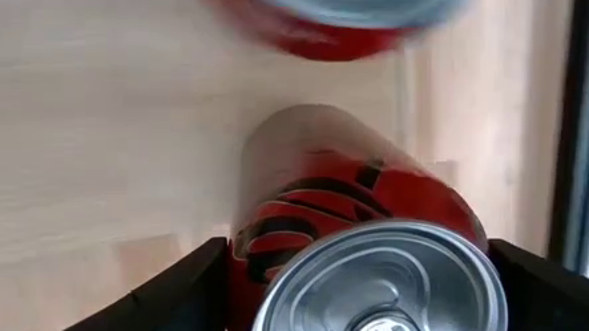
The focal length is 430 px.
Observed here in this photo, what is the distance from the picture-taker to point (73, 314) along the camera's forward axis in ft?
0.844

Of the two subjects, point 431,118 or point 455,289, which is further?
point 431,118

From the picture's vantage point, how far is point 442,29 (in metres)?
0.236

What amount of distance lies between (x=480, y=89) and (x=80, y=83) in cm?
20.8

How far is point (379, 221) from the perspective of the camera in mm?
78

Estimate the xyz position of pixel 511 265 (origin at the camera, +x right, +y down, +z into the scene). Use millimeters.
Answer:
(46, 21, 87)

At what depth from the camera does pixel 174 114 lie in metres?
0.191

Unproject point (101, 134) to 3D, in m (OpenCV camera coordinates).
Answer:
(-0.082, -0.013, 0.191)

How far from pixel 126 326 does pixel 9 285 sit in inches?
9.09

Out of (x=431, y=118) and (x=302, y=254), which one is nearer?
(x=302, y=254)

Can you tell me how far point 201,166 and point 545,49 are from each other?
0.209 metres

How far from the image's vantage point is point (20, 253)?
200 mm

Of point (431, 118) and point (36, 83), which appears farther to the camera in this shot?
point (431, 118)

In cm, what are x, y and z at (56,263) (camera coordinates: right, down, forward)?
(-13.2, 5.5, 24.8)

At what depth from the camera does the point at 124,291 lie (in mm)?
257

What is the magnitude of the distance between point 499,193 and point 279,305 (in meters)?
0.233

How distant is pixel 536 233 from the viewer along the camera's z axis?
281mm

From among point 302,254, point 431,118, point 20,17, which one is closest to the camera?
point 302,254

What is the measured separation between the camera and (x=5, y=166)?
0.190 meters

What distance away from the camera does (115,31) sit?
0.589ft

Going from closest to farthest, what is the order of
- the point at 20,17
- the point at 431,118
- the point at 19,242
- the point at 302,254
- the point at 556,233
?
the point at 302,254 → the point at 20,17 → the point at 19,242 → the point at 431,118 → the point at 556,233

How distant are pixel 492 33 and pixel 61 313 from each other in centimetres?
29.6
